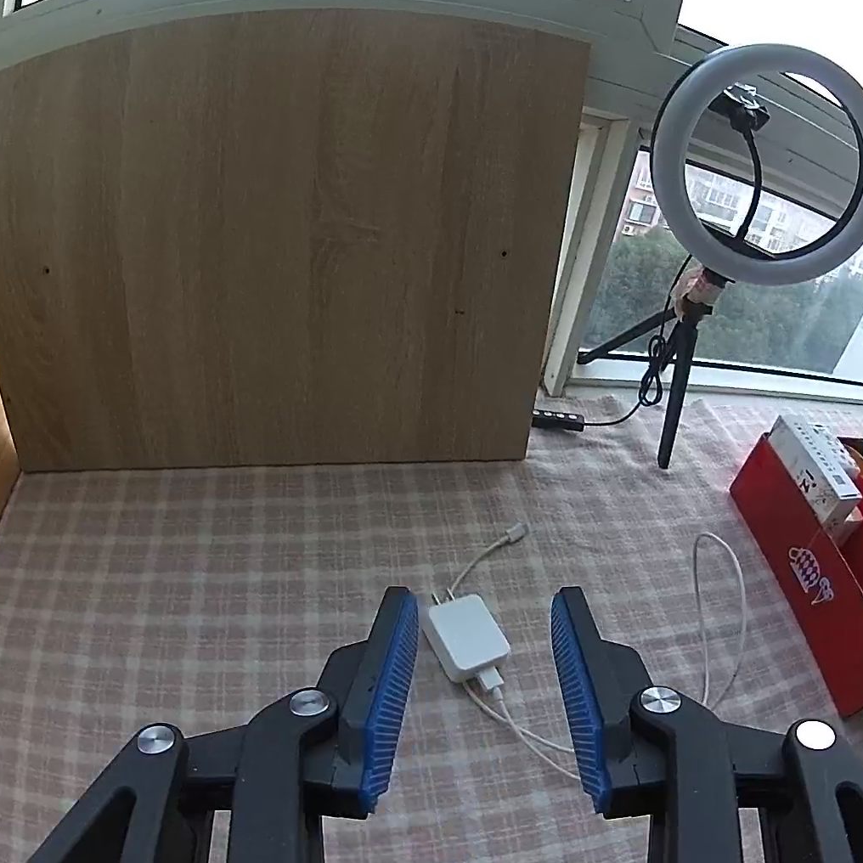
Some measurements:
how wide would u say the white charger at <467, 641> is
The white charger at <467, 641>: about 0.050m.
Estimate how far from the lens the white charger at <467, 641> is.
Maybe 0.353m.
